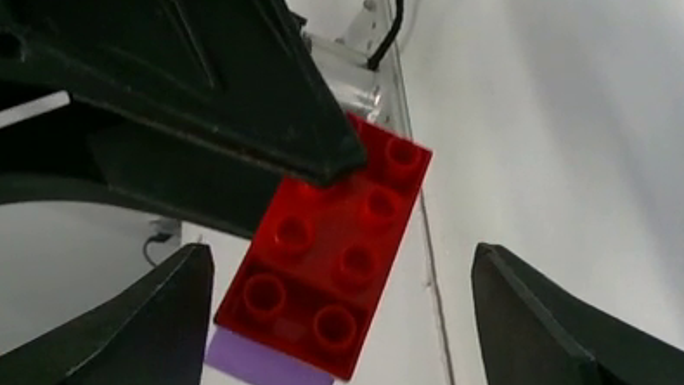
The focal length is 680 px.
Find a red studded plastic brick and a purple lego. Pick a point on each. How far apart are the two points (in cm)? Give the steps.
Red studded plastic brick: pixel (305, 290), depth ≈ 15.2 cm
Purple lego: pixel (232, 354), depth ≈ 15.4 cm
Difference in the image plane ≈ 2.2 cm
Depth difference = 15.4 − 15.2 = 0.2 cm
Straight-line distance = √(difference in the image plane² + depth difference²) = √(2.2² + 0.2²) = 2.2 cm
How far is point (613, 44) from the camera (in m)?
0.401
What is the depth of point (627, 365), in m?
0.080
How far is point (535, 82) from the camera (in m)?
0.453
